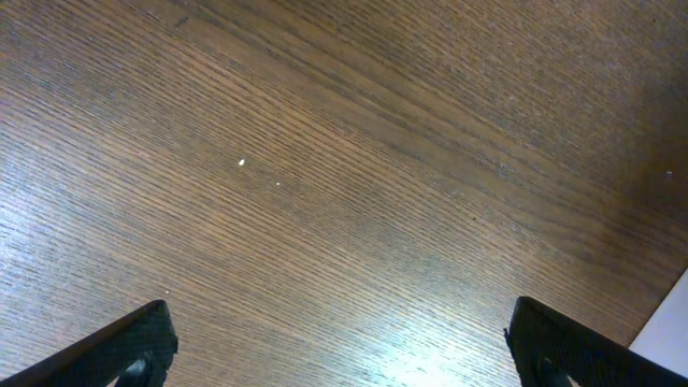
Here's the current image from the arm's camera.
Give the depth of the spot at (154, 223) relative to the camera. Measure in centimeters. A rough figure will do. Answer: 15cm.
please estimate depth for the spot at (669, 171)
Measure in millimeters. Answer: 177mm.
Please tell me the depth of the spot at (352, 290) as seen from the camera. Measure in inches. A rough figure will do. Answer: 7in.
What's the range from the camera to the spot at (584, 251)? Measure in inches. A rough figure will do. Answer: 7in.
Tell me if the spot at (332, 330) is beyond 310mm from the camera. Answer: Nope.
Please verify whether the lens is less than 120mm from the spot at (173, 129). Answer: Nope.
